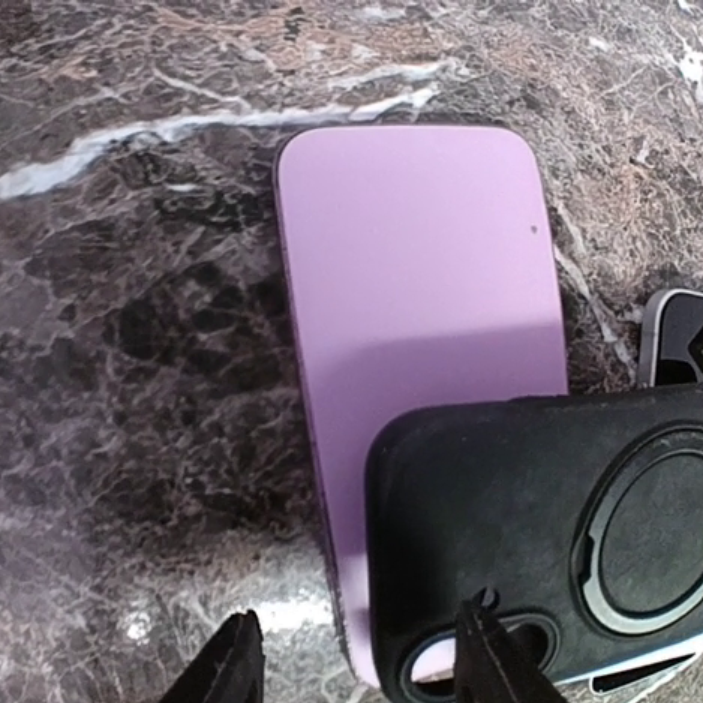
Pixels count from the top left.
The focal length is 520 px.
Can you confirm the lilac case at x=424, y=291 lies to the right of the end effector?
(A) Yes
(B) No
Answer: A
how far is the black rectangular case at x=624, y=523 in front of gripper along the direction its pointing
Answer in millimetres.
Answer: 18 millimeters
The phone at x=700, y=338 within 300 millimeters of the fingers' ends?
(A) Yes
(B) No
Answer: A
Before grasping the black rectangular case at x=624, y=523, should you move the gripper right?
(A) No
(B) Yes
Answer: B
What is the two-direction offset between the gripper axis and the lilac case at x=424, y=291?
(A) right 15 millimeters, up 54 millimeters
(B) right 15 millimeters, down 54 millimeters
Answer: A
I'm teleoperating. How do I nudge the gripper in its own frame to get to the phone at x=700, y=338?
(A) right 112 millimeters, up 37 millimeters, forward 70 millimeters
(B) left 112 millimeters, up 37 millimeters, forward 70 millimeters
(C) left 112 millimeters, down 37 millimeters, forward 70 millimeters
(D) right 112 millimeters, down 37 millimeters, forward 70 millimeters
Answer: A
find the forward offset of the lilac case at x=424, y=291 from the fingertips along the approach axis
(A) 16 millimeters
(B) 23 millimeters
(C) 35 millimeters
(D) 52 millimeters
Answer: D
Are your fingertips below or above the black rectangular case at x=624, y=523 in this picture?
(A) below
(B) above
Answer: A
